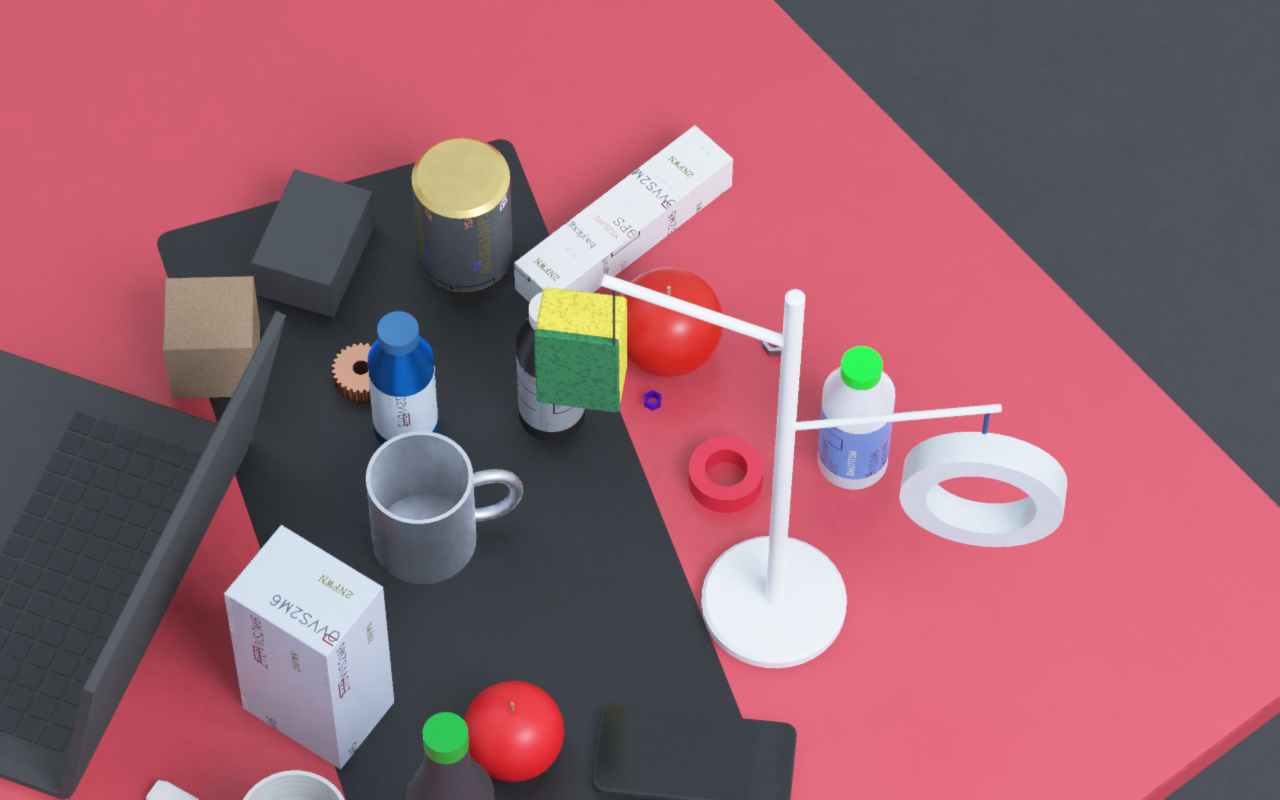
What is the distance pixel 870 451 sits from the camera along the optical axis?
3068mm

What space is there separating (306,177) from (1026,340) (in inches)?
22.35

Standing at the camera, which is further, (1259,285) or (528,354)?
(1259,285)

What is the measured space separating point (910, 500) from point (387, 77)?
26.67 inches

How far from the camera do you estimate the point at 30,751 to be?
2.981 meters

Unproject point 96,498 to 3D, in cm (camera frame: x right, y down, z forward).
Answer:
(-40.4, 7.3, 308.9)

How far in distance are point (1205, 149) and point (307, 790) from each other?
5.838 feet

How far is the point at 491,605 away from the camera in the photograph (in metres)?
3.059

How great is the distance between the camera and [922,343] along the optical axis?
3.179m

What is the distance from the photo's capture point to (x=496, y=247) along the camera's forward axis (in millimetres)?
3162

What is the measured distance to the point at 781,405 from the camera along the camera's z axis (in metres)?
2.807

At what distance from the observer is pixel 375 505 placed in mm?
3000

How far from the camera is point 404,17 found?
3337 mm

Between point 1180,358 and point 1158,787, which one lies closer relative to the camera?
point 1158,787

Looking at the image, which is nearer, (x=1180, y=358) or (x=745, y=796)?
(x=745, y=796)

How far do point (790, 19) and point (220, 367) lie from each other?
56.5cm

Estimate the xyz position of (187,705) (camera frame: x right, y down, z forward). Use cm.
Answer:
(-32.9, 22.2, 301.5)
